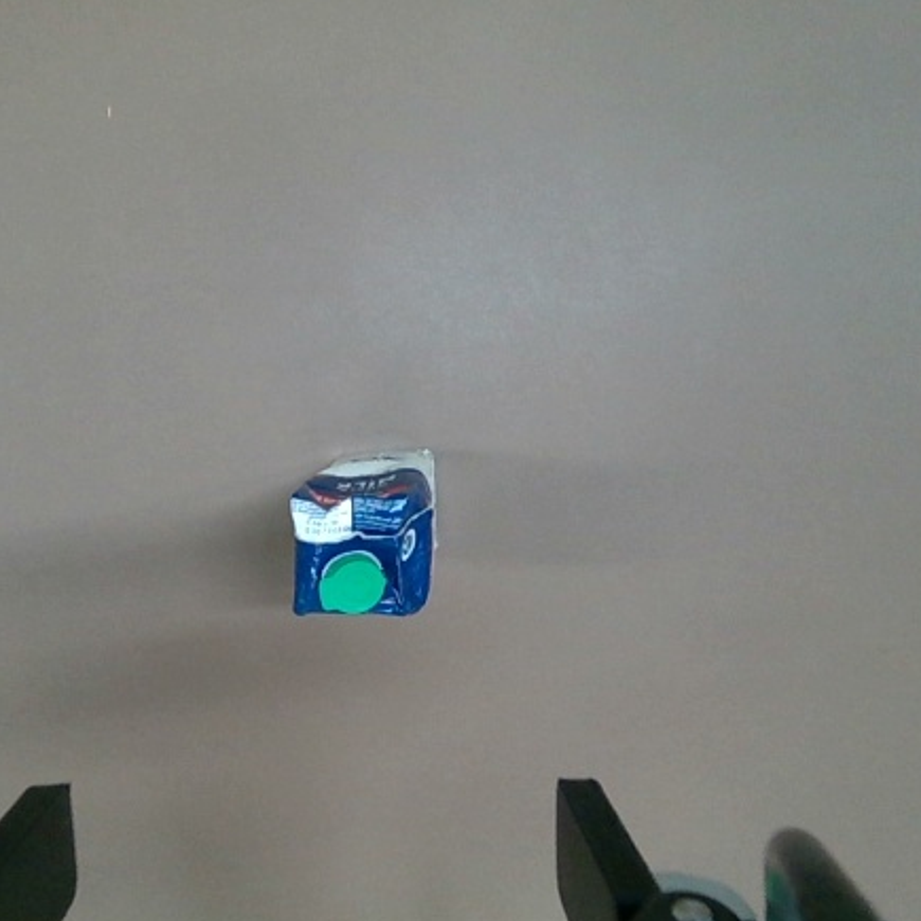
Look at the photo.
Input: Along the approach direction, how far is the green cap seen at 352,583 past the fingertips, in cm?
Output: 26.1 cm.
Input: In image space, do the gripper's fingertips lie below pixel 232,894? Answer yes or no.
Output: No.
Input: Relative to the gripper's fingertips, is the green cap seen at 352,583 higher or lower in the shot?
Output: Higher.
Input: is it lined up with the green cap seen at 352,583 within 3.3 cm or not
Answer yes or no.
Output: Yes.
